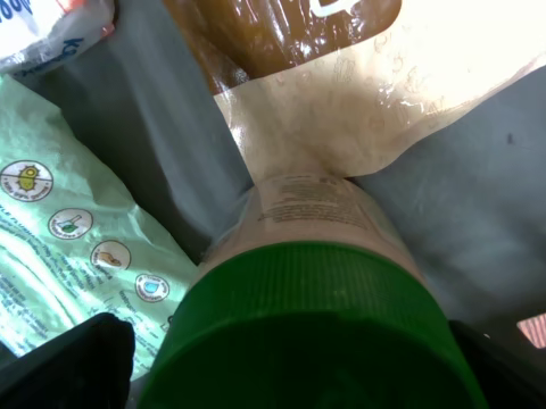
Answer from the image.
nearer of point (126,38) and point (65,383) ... point (65,383)
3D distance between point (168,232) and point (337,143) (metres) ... 0.072
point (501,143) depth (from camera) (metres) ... 0.126
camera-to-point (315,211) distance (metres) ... 0.092
